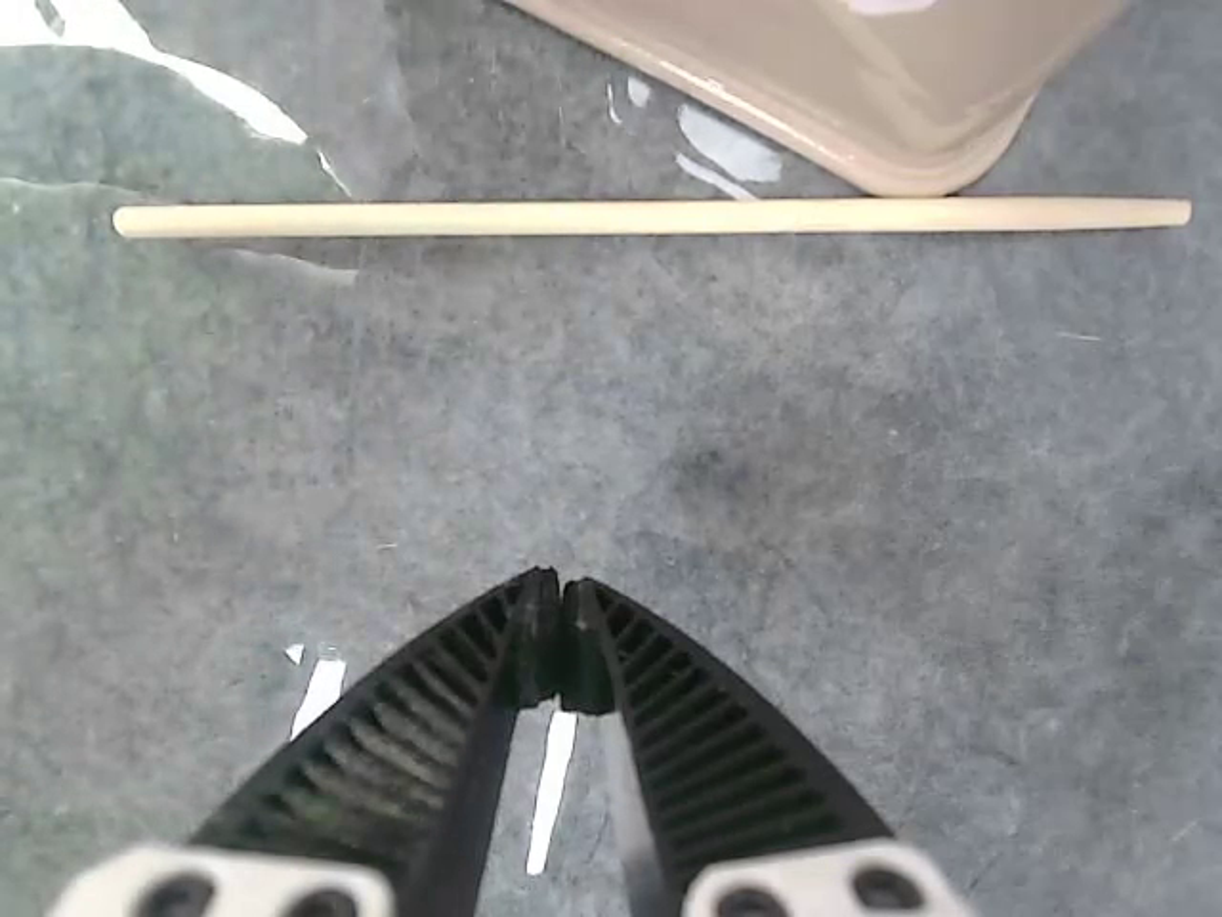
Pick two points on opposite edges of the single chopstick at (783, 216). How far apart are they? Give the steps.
Real size ≈ 19.7 cm
Edge pixels: (113, 223), (1190, 213)
Size in pixels = √((1190 − 113)² + (223 − 213)²) = 1077 px
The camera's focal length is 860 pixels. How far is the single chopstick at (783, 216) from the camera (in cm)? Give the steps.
Distance = focal length × real size / size in pixels = 860 × 19.7 / 1077 = 15.7 cm
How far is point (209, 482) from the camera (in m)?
0.170
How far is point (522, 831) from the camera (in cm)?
16.5
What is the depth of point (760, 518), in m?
0.160
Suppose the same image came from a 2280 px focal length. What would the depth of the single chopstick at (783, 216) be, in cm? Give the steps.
Distance = focal length × real size / size in pixels = 2280 × 19.7 / 1077 = 41.7 cm
